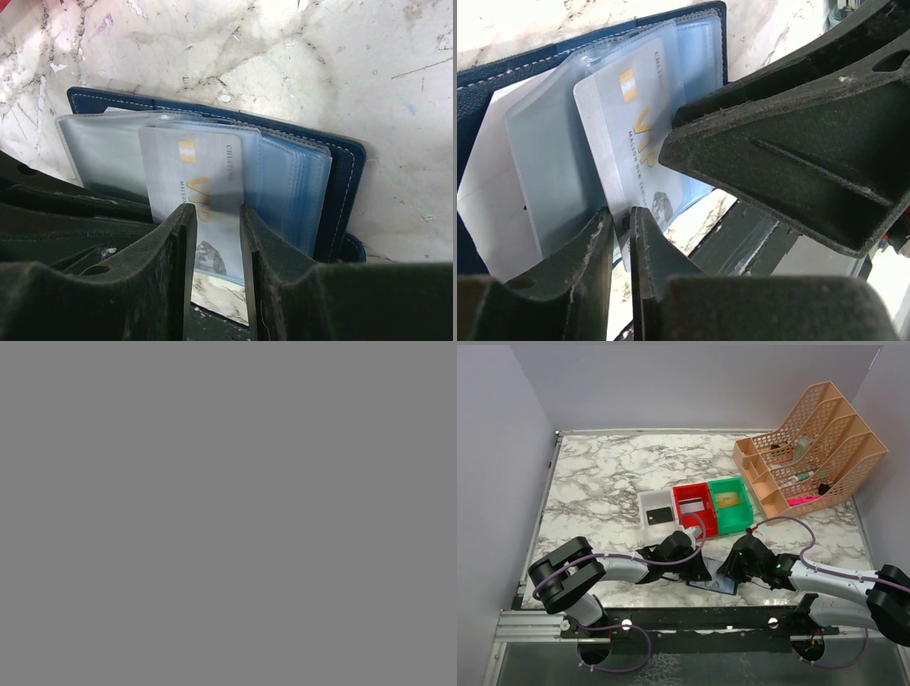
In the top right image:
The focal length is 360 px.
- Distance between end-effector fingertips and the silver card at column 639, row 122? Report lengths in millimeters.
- 38 mm
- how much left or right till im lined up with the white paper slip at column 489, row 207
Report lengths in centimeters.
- 4.3 cm to the left
